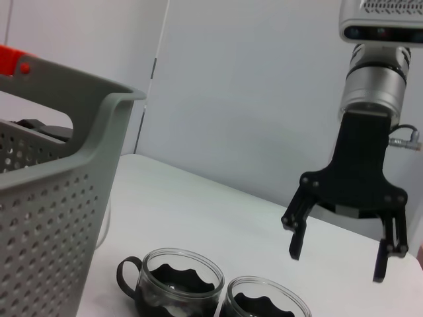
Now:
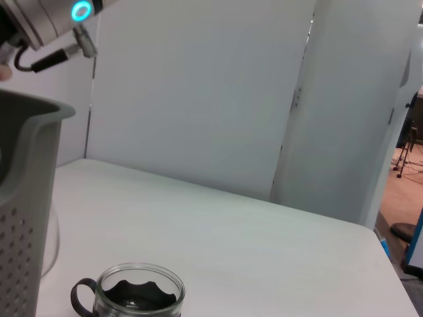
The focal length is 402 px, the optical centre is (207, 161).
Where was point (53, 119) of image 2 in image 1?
[128, 98]
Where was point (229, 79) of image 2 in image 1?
[281, 90]
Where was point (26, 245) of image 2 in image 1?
[90, 210]
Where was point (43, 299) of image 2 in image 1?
[90, 272]
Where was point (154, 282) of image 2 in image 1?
[194, 270]
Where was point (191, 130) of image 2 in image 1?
[239, 136]
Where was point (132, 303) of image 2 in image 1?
[172, 287]
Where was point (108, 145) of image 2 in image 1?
[157, 143]
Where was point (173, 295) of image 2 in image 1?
[212, 284]
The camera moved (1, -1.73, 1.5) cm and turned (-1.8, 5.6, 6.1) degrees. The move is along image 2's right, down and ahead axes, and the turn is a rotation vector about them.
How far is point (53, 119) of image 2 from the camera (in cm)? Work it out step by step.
Same point in image 1: (128, 98)
Lens distortion: small
Corrected for the turn = (128, 98) rotated by (1.8, -5.6, -6.1) degrees = (79, 94)
Parallax in x = 79 − 53 = 26 px
Pixels from centre = 79 − 207 = -128 px
Depth = (focal length × move right − pixels from centre × move ahead) / parallax = (402 × 1 − (-128) × 1.5) / 26 = (402 − (-192)) / 26 = 594 / 26 = 22.8 cm
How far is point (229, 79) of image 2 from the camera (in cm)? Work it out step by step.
Same point in image 1: (281, 90)
Lens distortion: small
Corrected for the turn = (281, 90) rotated by (1.8, -5.6, -6.1) degrees = (233, 73)
Parallax in y = 73 − 79 = -6 px, too small to triangulate
Depth by eye ≈ 78.8 cm
